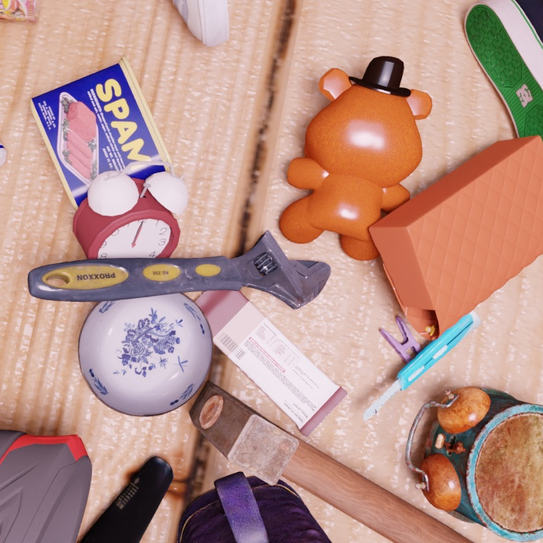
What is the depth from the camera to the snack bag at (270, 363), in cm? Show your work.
Edges: (203, 292), (327, 415)
Actual span parallel to the image plane ~ 15.8 cm
Span in pixels = sqrt((327 - 203)**2 + (415 - 292)**2) = 175 px
Focal length ~ 690 px
Depth = focal length * actual span / span in pixels = 690 * 15.8 / 175 = 62.3 cm
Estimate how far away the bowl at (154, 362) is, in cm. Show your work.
Edges: (78, 355), (212, 355)
Actual span parallel to the image plane ~ 11.7 cm
Span in pixels = 212 - 78 = 134 px
Depth = focal length * actual span / span in pixels = 690 * 11.7 / 134 = 60.2 cm
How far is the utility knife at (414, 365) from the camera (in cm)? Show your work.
Edges: (364, 413), (477, 314)
Actual span parallel to the image plane ~ 13.5 cm
Span in pixels = sqrt((477 - 364)**2 + (413 - 314)**2) = 150 px
Depth = focal length * actual span / span in pixels = 690 * 13.5 / 150 = 62.1 cm
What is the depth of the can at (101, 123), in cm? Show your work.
Edges: (99, 70), (144, 178)
Actual span parallel to the image plane ~ 10.3 cm
Span in pixels = sqrt((144 - 99)**2 + (178 - 70)**2) = 117 px
Depth = focal length * actual span / span in pixels = 690 * 10.3 / 117 = 60.7 cm
